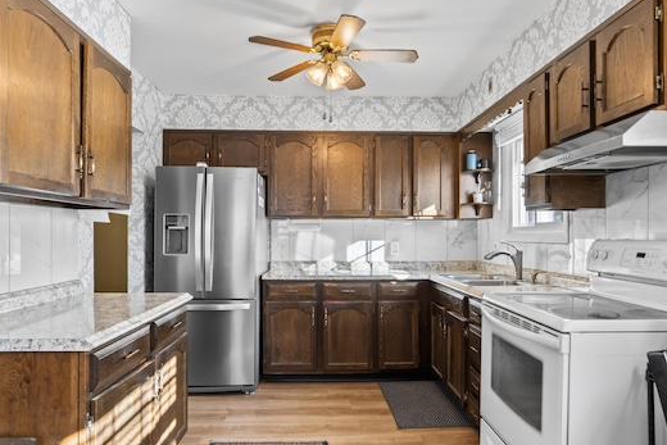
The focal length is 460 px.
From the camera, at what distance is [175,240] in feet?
11.9

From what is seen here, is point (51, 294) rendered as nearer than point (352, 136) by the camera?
Yes

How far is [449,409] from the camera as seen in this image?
3.21 m

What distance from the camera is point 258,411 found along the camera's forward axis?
3.21 metres

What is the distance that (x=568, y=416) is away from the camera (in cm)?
161

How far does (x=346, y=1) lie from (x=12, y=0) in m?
1.57

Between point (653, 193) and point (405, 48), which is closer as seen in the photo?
point (653, 193)

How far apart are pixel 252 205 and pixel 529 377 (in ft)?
7.87

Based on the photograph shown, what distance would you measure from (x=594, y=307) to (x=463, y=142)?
255cm

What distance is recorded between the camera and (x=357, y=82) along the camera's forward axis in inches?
120

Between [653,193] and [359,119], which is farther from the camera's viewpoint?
[359,119]

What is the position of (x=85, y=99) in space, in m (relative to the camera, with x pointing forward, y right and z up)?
(2.06, -1.10, 0.54)

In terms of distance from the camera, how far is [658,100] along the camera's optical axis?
1.69 metres

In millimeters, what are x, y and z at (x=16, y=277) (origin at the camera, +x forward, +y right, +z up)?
(2041, -1406, -245)

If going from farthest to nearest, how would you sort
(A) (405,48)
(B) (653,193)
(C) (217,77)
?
(C) (217,77)
(A) (405,48)
(B) (653,193)

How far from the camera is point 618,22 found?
1936mm

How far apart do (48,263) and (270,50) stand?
1937mm

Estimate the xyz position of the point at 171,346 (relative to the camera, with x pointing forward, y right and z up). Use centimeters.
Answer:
(229, -81, -62)

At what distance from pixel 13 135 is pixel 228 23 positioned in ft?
5.20

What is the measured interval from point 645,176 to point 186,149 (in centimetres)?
352

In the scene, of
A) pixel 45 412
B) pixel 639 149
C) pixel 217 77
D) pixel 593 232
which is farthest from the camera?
pixel 217 77

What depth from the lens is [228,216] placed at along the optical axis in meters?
3.60

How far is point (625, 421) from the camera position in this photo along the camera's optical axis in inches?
62.9
